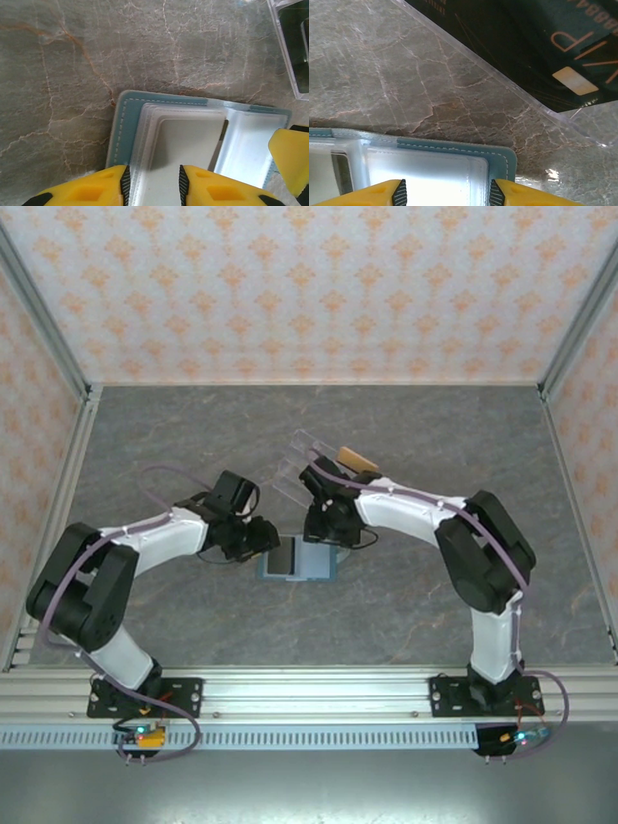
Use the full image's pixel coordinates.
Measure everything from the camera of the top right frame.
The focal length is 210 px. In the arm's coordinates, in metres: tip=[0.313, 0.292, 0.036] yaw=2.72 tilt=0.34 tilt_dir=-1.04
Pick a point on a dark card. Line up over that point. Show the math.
Dark card: pixel (515, 24)
Where the gripper would land: (452, 178)
Error right in the picture ~ 0.023 m
Error up in the picture ~ 0.065 m
Picture right, in the arm's axes = (cos(yaw), sin(yaw)) = (cos(2.72), sin(2.72)) = (-0.912, 0.409)
Picture up, in the arm's axes = (-sin(yaw), cos(yaw)) = (-0.409, -0.912)
Move = error right * picture right + error up * picture up = 0.023 * (-0.912, 0.409) + 0.065 * (-0.409, -0.912) = (-0.048, -0.050) m
New position = tip + move = (0.313, 0.292) + (-0.048, -0.050) = (0.265, 0.242) m
Distance to move = sqrt((-0.048)**2 + (-0.050)**2) = 0.069 m
Lined up before moving (within 0.02 m)? 0.069 >= 0.02, so no
